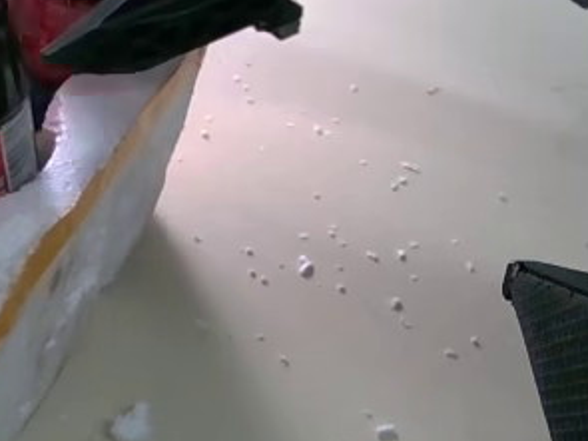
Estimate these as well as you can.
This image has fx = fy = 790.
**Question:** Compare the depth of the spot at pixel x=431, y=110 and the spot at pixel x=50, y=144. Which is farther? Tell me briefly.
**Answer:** The spot at pixel x=431, y=110 is more distant.

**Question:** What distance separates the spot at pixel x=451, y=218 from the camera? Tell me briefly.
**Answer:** The spot at pixel x=451, y=218 sits about 39.8 centimetres away.

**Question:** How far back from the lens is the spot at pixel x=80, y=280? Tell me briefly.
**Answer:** The depth is 25.8 centimetres.

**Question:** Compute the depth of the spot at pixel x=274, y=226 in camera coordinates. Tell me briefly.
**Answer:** Depth: 35.9 centimetres.

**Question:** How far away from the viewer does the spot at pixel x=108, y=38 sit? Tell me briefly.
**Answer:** Estimated at 23.1 centimetres.

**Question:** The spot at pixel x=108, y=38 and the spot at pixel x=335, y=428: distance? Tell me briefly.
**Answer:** They're about 15.9 centimetres apart.

